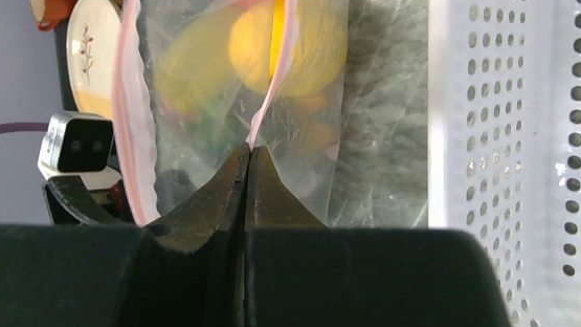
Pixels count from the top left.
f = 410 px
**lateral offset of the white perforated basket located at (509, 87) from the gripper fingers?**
right: 13 centimetres

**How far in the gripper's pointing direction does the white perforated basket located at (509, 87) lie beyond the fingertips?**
approximately 6 centimetres

